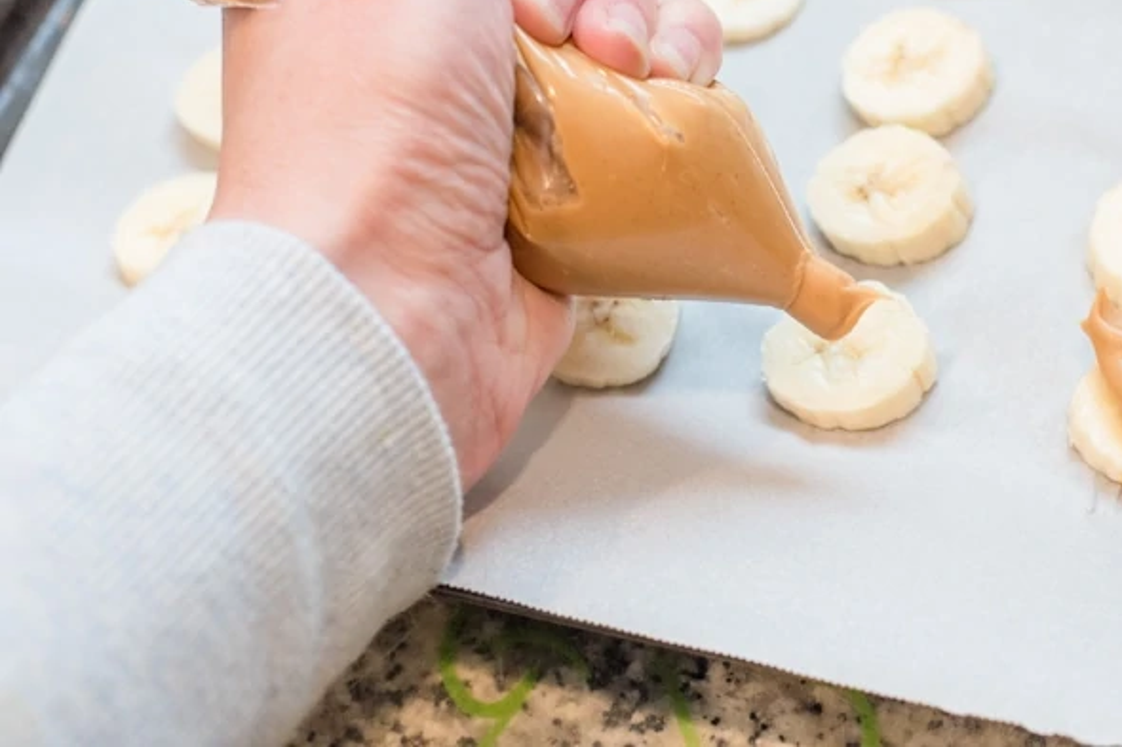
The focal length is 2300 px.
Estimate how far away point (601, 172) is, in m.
0.374
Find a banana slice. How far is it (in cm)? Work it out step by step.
Location: (852, 367)
Endpoints: (767, 383), (934, 354)
Size in pixels = √((934 - 767)² + (383 - 354)²) = 169 px
True size ≈ 3.1 cm
Distance = focal length × true size / size in pixels = 2300 × 3.1 / 169 = 42.2 cm
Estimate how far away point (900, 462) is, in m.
0.410
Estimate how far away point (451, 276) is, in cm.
37.0
